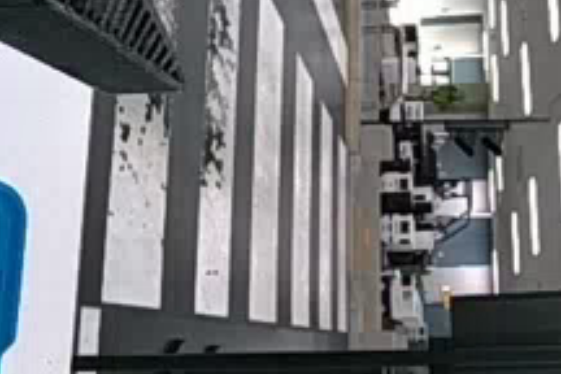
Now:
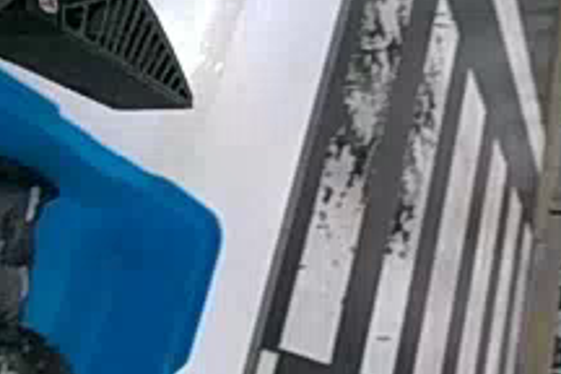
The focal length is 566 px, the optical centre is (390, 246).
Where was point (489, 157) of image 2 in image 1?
[294, 72]
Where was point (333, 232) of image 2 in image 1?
[139, 171]
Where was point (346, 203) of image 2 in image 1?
[148, 139]
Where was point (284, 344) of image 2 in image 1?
[106, 296]
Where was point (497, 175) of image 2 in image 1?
[304, 91]
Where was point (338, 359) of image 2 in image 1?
[168, 301]
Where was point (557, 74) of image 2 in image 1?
out of view
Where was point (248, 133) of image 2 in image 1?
[27, 90]
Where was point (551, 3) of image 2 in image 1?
out of view
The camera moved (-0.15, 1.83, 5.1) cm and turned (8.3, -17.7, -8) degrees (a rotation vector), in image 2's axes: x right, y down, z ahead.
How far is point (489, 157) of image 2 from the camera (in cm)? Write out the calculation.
Match in image 1: (294, 72)
Lens distortion: small
With the camera's turn undone = (294, 72) rotated by (-8.3, 17.7, 8) degrees = (489, 160)
Disparity in y = 160 - 157 = 3 px, too small to triangulate
Estimated depth ≈ 465.5 cm
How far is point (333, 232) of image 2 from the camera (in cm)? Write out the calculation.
Match in image 1: (139, 171)
Lens distortion: small
With the camera's turn undone = (139, 171) rotated by (-8.3, 17.7, 8) degrees = (336, 237)
Disparity in y = 237 - 232 = 5 px, too small to triangulate
Estimated depth ≈ 232.7 cm
